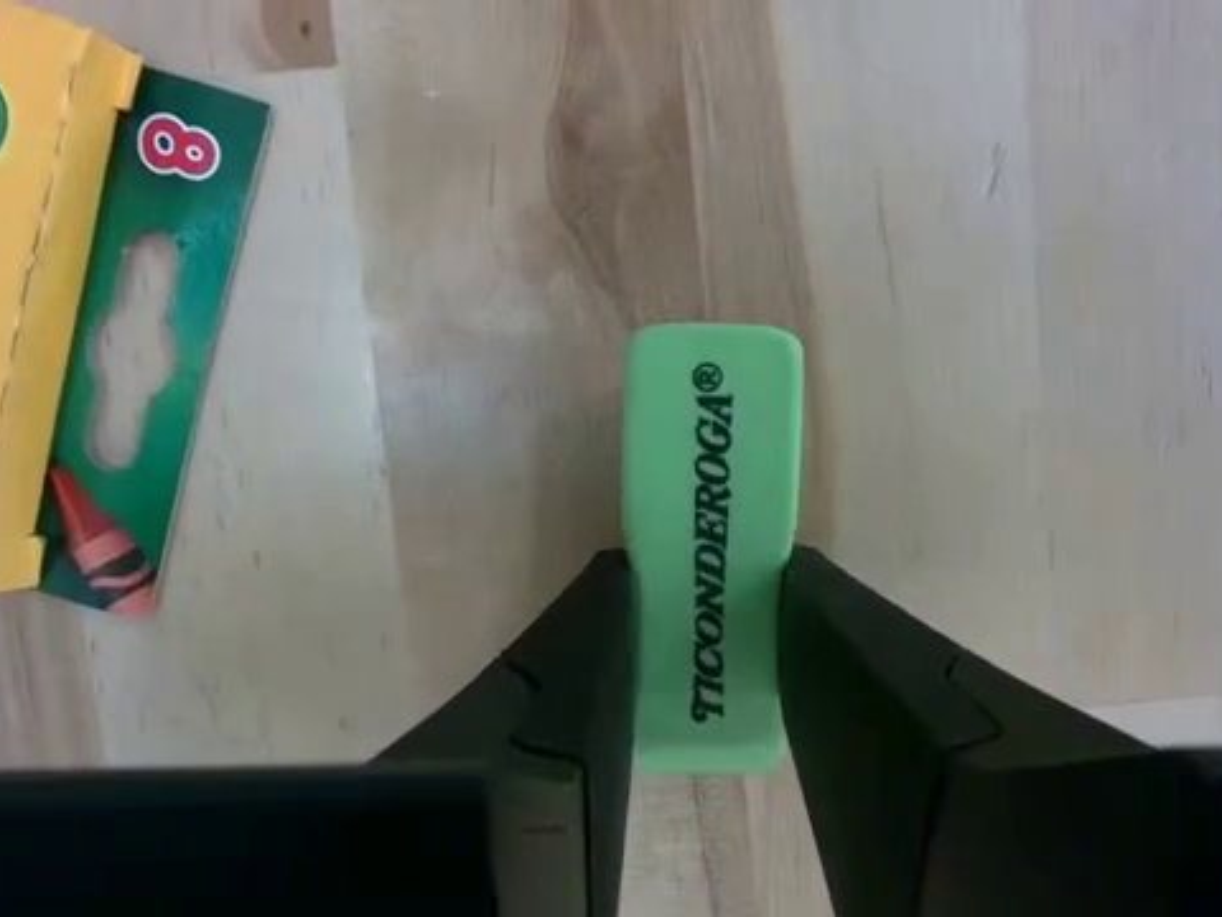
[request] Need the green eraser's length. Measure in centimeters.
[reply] 5.5
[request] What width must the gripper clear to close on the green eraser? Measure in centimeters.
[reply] 2.0
